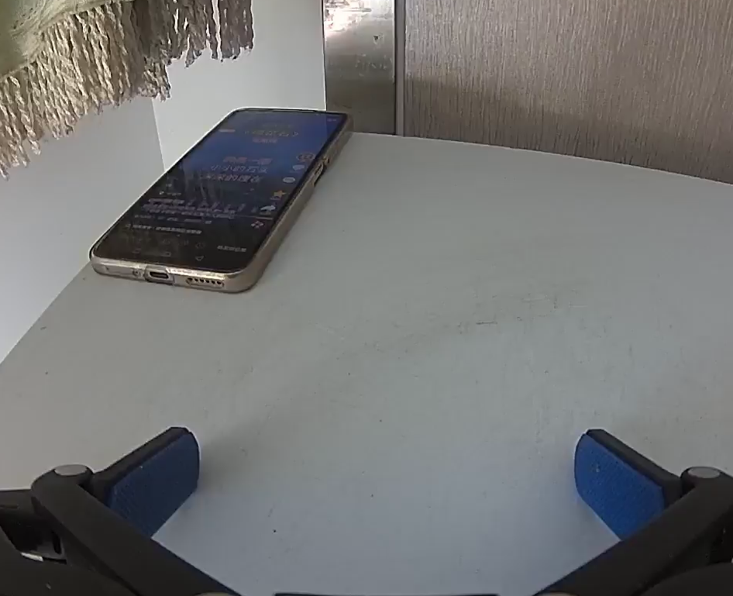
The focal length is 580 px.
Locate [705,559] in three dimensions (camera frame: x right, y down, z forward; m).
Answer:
(0.051, 0.040, 0.071)

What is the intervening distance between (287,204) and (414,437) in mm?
130

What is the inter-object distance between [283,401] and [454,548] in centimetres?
7.1

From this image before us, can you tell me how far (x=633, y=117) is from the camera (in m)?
0.35

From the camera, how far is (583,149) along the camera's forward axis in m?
0.38

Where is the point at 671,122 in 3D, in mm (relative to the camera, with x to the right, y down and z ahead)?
(209, -122, 348)

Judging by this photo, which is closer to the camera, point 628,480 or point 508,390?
point 628,480

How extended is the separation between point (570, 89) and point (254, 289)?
0.867 feet

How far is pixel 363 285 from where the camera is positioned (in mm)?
223

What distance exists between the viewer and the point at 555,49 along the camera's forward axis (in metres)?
0.34

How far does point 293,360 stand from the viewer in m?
0.19

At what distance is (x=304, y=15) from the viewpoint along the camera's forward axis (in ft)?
1.27

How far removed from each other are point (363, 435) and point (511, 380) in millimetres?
52

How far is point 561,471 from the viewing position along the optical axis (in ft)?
0.51

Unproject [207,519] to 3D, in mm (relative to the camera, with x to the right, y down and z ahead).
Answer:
(-43, 59, 145)

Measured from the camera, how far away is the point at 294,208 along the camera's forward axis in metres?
0.26

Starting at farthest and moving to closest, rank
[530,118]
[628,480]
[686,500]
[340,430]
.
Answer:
[530,118] > [340,430] > [628,480] > [686,500]

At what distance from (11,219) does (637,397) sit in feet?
1.24

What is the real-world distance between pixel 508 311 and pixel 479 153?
0.443 ft

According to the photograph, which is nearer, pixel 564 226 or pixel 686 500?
pixel 686 500

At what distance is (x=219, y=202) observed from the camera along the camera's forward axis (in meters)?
0.26

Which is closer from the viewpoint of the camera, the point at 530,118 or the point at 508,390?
the point at 508,390

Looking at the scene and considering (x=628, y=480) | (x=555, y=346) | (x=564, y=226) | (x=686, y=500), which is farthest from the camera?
(x=564, y=226)
